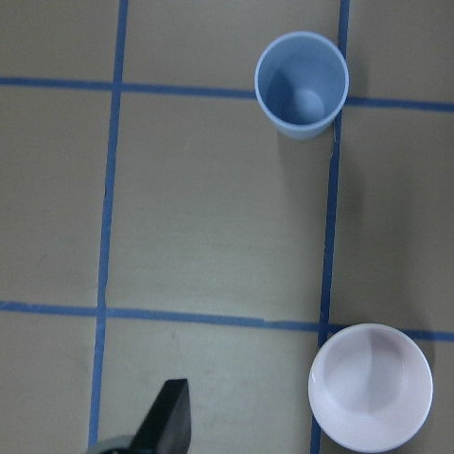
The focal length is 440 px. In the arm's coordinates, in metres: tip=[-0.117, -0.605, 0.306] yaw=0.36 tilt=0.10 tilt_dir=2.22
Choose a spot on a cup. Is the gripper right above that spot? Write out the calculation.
Cup: at (371, 380)
Where the gripper would land: (307, 280)
Offset right in the picture: about 0.066 m
Offset up in the picture: about -0.106 m
Picture right, in the arm's axes = (cos(yaw), sin(yaw)) = (cos(0.36), sin(0.36)) = (0.936, 0.352)
Picture up, in the arm's axes = (-sin(yaw), cos(yaw)) = (-0.352, 0.936)
Move = offset right * picture right + offset up * picture up = 0.066 * (0.936, 0.352) + (-0.106) * (-0.352, 0.936) = (0.099, -0.076) m
Target = tip + move = (-0.117, -0.605) + (0.099, -0.076) = (-0.018, -0.681) m
Distance to move = sqrt(0.099^2 + (-0.076)^2) = 0.125 m
Lined up (within 0.02 m)? 0.125 >= 0.02, so no
